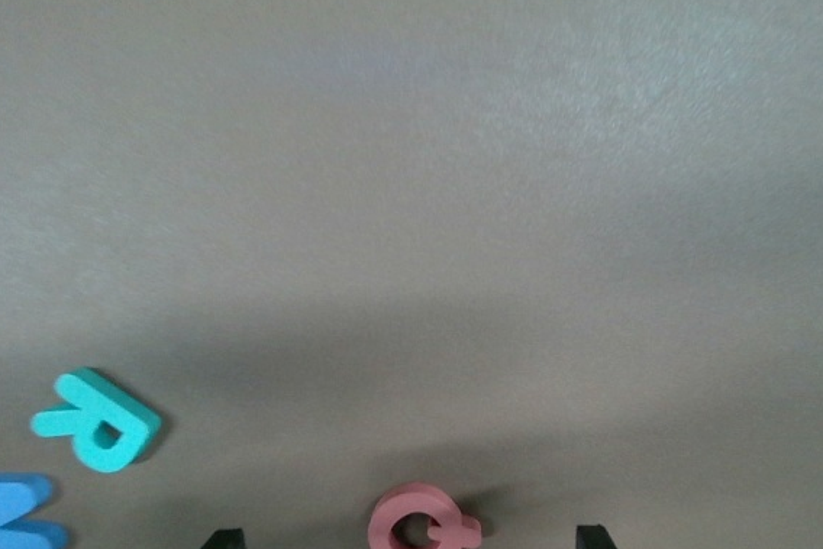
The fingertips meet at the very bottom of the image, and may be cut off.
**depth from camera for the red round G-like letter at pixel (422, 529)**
The estimated depth of the red round G-like letter at pixel (422, 529) from the camera is 7.9 inches.

